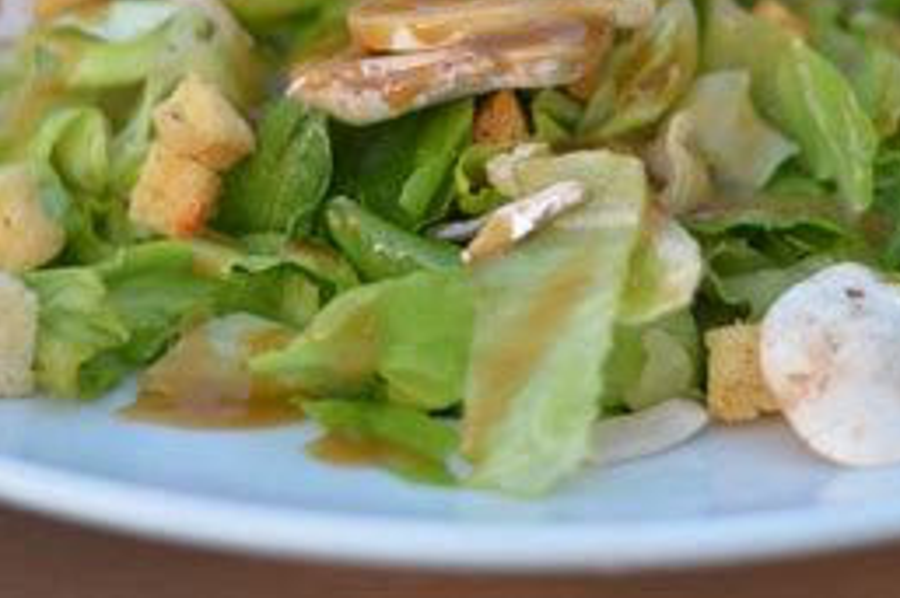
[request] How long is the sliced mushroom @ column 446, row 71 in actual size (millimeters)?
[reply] about 49 mm
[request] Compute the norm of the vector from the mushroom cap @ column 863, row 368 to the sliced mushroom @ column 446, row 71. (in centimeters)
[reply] about 8.7 cm
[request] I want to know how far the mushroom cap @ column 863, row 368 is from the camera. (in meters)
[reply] about 0.525 m
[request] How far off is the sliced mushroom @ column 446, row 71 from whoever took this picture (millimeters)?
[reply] about 573 mm
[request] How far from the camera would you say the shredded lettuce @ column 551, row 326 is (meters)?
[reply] about 0.534 m
